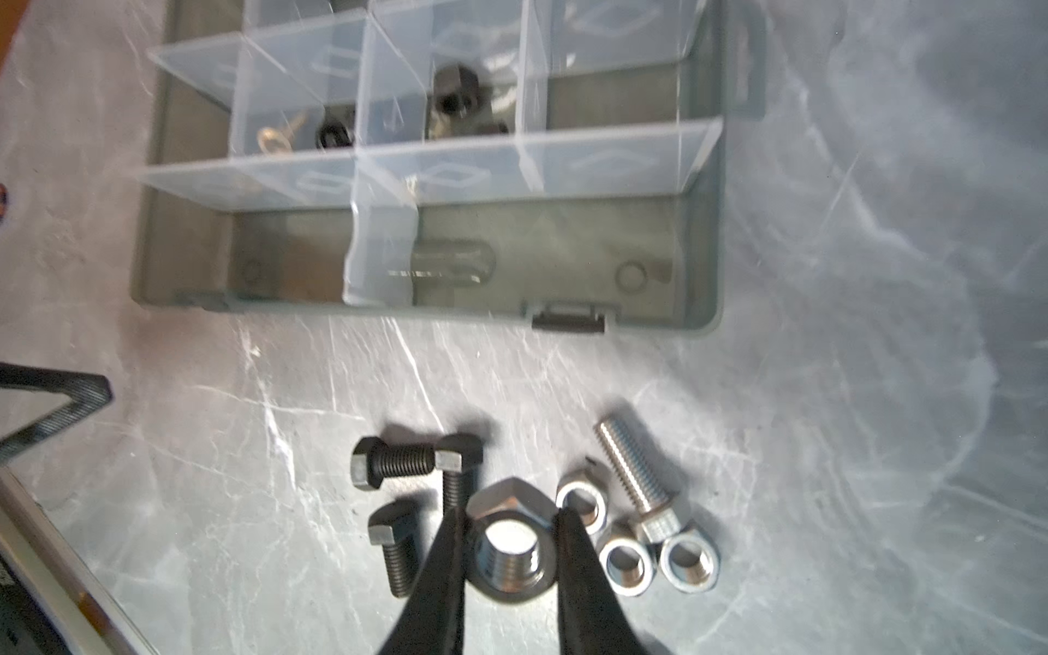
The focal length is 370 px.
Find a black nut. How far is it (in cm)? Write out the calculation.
Position in the image: (456, 83)
Opposite edges: (433, 91), (479, 89)
Size in pixels = sqrt((479 - 433)**2 + (91 - 89)**2) = 46 px
True size ~ 2.4 cm
Depth = focal length * true size / size in pixels = 370 * 2.4 / 46 = 19.3 cm
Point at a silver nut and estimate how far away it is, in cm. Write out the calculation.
Position in the image: (689, 560)
Opposite edges: (670, 581), (711, 543)
Size in pixels = sqrt((711 - 670)**2 + (581 - 543)**2) = 56 px
True size ~ 2.4 cm
Depth = focal length * true size / size in pixels = 370 * 2.4 / 56 = 15.9 cm
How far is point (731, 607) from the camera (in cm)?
16.3
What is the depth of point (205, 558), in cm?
23.9
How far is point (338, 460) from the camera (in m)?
0.219
